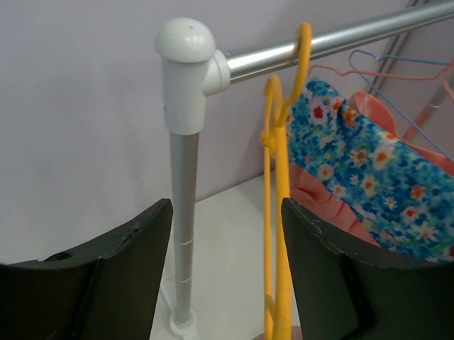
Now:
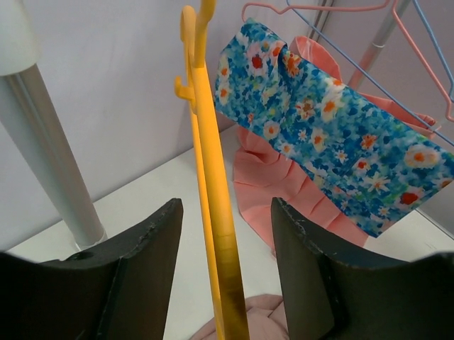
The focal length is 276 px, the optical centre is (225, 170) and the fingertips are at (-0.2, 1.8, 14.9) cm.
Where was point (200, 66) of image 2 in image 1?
[281, 126]
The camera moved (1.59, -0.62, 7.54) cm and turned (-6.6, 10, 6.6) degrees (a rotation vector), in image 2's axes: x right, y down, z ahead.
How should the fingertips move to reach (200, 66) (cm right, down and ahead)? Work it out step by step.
Match in image 1: (281, 126)
Lens distortion: small
With the camera's turn undone = (281, 126) rotated by (6.6, -10, -6.6) degrees = (226, 90)
Shift in x = 226 - 200 = 26 px
Pixels from centre = 226 - 225 = 1 px
Depth = (focal length * move right - pixels from centre * move ahead) / shift = (276 * 1.59 - 1 * 7.54) / 26 = (438.84 - 7.54) / 26 = 431.3 / 26 = 16.6 cm
Right of the camera = (x - centre x) * depth / focal length = (200 - 225) * 16.6 / 276 = -1.5 cm
Down from the camera = (y - centre y) * depth / focal length = (66 - 170) * 16.6 / 276 = -6.3 cm
Offset = (right, down, depth) - fingertips = (-1.5, -6.3, 16.6) - (-0.2, 1.8, 14.9) = (-1.3, -8.1, 1.7) cm
Is that point where the fingertips would close? no
